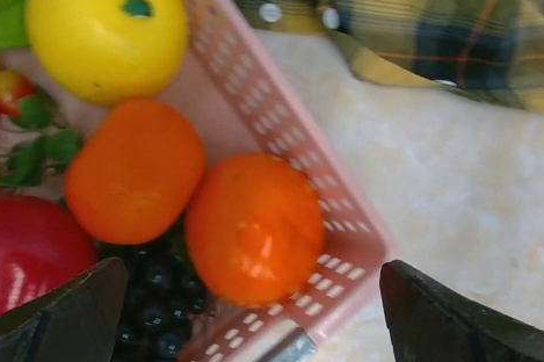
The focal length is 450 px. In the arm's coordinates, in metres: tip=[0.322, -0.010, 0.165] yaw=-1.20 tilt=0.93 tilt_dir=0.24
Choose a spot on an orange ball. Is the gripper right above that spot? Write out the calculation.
Orange ball: pixel (253, 216)
Where the gripper would land: (227, 260)
Error right in the picture ≈ 0.013 m
Error up in the picture ≈ 0.023 m
Picture right, in the arm's axes = (cos(yaw), sin(yaw)) = (cos(-1.20), sin(-1.20)) = (0.362, -0.932)
Picture up, in the arm's axes = (-sin(yaw), cos(yaw)) = (0.932, 0.362)
Move = error right * picture right + error up * picture up = 0.013 * (0.362, -0.932) + 0.023 * (0.932, 0.362) = (0.026, -0.004) m
Target = tip + move = (0.322, -0.010) + (0.026, -0.004) = (0.348, -0.014) m
Distance to move = sqrt(0.026^2 + (-0.004)^2) = 0.026 m
Lined up (within 0.02 m)? 0.026 >= 0.02, so no
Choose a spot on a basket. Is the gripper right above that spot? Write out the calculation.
Basket: pixel (248, 109)
Where the gripper would land: (227, 260)
Error right in the picture ≈ 0.017 m
Error up in the picture ≈ 0.087 m
Picture right, in the arm's axes = (cos(yaw), sin(yaw)) = (cos(-1.20), sin(-1.20)) = (0.362, -0.932)
Picture up, in the arm's axes = (-sin(yaw), cos(yaw)) = (0.932, 0.362)
Move = error right * picture right + error up * picture up = 0.017 * (0.362, -0.932) + 0.087 * (0.932, 0.362) = (0.087, 0.016) m
Target = tip + move = (0.322, -0.010) + (0.087, 0.016) = (0.409, 0.006) m
Distance to move = sqrt(0.087^2 + 0.016^2) = 0.088 m
Lined up (within 0.02 m)? 0.088 >= 0.02, so no
